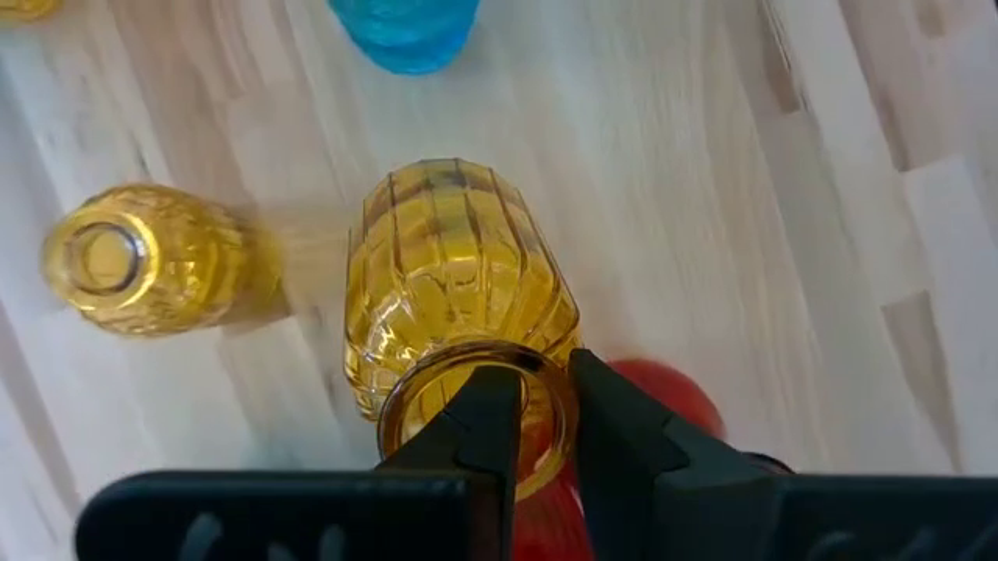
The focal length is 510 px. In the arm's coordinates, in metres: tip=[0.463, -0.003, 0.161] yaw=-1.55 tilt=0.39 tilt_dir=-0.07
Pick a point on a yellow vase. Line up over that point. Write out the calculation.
Yellow vase: at (459, 298)
Where the gripper would land: (548, 373)
Offset right in the image ≈ -0.019 m
Offset up in the image ≈ 0.016 m
Image right, in the arm's axes = (cos(yaw), sin(yaw)) = (cos(-1.55), sin(-1.55)) = (0.021, -1.000)
Image up, in the arm's axes = (-sin(yaw), cos(yaw)) = (1.000, 0.021)
Move = offset right × image right + offset up × image up = -0.019 × (0.021, -1.000) + 0.016 × (1.000, 0.021) = (0.016, 0.019) m
Target = tip + move = (0.463, -0.003) + (0.016, 0.019) = (0.479, 0.016) m
Length of the move = √(0.016² + 0.019²) = 0.025 m
Lined up already (within 0.02 m)? 0.025 ≥ 0.02, so no
